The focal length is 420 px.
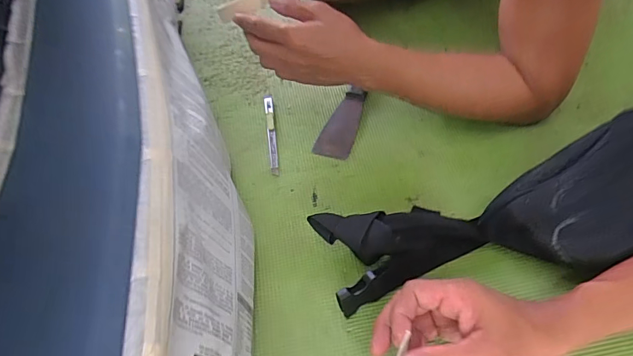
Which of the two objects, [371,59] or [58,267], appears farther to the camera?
[371,59]

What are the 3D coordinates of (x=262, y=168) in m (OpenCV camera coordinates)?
(-0.065, -0.011, 0.531)

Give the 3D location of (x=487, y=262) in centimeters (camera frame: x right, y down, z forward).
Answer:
(17.7, 8.7, 41.3)

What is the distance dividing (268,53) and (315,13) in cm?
6.9

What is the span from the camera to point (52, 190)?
273 mm

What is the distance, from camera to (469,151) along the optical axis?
49.8cm

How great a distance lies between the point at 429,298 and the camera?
0.325 metres

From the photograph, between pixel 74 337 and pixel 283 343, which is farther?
pixel 283 343

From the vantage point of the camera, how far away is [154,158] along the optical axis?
0.312m

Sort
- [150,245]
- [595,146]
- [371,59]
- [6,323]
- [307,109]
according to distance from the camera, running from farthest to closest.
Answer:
1. [307,109]
2. [371,59]
3. [595,146]
4. [150,245]
5. [6,323]

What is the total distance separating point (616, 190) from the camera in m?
0.355

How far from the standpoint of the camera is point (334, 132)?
0.544 meters

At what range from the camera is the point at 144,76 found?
37.1 centimetres

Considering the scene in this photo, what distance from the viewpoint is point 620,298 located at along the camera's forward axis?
31.7cm

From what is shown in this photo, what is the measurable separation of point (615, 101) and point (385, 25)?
378 mm

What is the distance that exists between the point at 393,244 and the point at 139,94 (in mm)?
256

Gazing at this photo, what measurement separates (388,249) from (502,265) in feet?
0.401

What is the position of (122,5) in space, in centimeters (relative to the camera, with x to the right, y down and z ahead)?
(-18.7, -16.7, 43.9)

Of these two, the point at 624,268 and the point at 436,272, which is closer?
the point at 624,268

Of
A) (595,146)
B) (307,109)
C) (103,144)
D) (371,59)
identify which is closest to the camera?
(103,144)

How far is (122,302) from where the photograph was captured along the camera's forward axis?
0.779 ft

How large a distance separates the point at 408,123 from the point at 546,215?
8.21 inches

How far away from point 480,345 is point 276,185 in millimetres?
298
